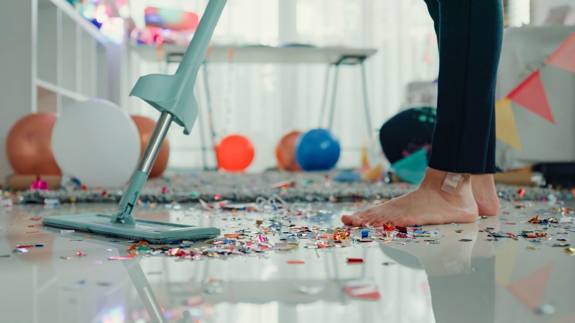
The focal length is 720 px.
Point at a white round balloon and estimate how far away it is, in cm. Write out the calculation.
Location: (96, 144)
Edges: (62, 114), (131, 173)
Size in the image = sqrt((131 - 62)**2 + (173 - 114)**2) = 91 px
True size ~ 28.1 cm
Distance from the camera = focal length * true size / size in the image = 720 * 28.1 / 91 = 222.3 cm
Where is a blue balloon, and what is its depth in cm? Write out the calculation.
Location: (316, 150)
Edges: (295, 155), (338, 145)
Size in the image = sqrt((338 - 295)**2 + (155 - 145)**2) = 44 px
True size ~ 21.2 cm
Distance from the camera = focal length * true size / size in the image = 720 * 21.2 / 44 = 346.9 cm
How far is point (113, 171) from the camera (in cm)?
224.3
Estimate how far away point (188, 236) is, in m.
1.415
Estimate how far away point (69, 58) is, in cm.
340.1
